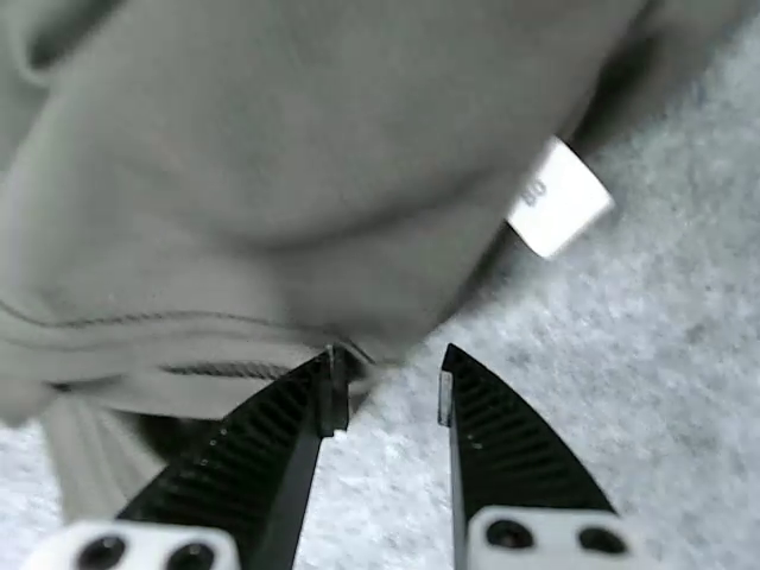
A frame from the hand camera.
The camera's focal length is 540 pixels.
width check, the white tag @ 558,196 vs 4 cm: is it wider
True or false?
false
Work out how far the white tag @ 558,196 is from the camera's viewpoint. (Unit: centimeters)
12.3
